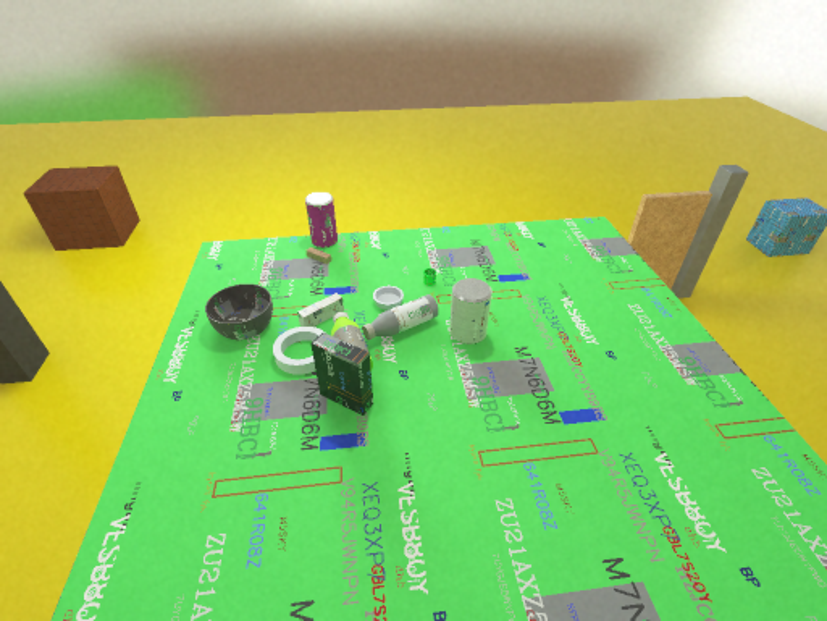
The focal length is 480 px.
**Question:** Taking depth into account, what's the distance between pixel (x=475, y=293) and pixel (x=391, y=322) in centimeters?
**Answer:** 16.9

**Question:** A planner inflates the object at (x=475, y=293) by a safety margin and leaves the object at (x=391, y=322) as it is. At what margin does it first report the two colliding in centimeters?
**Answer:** 2.9

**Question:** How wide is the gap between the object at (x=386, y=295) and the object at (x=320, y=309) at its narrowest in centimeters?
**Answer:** 6.4

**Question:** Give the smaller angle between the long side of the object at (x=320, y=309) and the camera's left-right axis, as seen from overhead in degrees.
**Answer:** 42

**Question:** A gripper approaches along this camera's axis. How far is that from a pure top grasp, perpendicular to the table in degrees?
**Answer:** 50

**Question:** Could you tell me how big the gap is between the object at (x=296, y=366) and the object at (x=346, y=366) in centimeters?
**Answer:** 4.5

